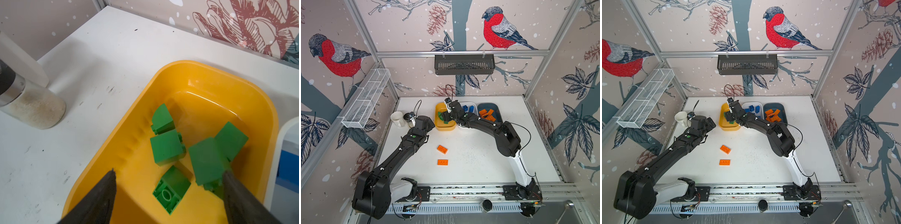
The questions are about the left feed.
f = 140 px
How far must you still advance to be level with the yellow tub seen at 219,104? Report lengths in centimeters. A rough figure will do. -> 14 cm
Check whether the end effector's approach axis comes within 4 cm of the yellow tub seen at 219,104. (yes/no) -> no
